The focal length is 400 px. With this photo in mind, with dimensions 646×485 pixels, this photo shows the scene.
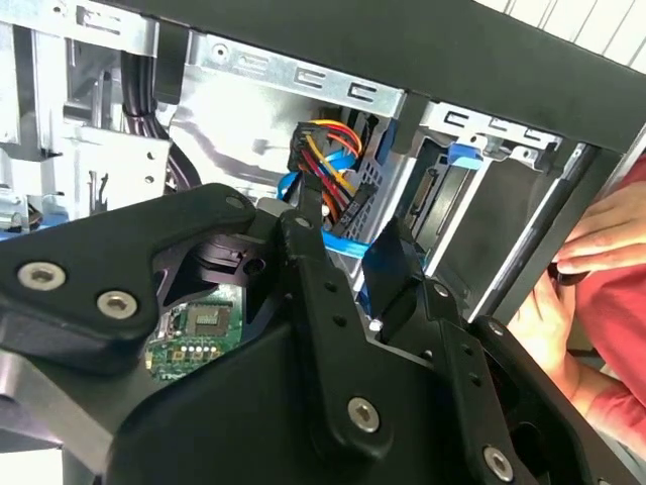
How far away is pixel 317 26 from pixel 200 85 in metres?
0.186

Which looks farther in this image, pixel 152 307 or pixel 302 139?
pixel 302 139

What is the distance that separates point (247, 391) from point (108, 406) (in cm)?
2.1

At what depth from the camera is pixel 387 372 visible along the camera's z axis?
0.081 m

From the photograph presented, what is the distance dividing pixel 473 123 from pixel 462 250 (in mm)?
145

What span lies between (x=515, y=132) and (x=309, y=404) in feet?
0.564

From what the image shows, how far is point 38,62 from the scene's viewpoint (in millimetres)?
130

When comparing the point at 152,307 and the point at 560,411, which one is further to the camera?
the point at 560,411

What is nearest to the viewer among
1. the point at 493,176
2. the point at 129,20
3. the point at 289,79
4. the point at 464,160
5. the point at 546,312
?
the point at 129,20

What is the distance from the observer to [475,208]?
29.3cm

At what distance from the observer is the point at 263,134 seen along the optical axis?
330 mm

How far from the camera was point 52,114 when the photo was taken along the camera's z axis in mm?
139

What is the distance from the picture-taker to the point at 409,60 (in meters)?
0.151

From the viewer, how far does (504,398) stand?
10.1 cm

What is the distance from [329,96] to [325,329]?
4.20 inches

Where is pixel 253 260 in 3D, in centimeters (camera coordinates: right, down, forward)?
(-1.8, 0.5, 10.9)

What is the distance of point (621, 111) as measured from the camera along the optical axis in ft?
0.624

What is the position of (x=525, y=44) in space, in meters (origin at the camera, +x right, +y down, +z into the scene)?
(0.082, -0.079, 0.159)

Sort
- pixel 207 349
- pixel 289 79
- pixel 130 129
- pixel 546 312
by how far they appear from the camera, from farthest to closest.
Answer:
1. pixel 546 312
2. pixel 207 349
3. pixel 130 129
4. pixel 289 79

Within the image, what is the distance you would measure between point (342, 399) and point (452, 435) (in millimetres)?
22

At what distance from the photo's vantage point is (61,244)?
70mm

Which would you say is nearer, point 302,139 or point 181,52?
point 181,52

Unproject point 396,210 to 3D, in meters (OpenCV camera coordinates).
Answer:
(0.042, -0.017, 0.223)
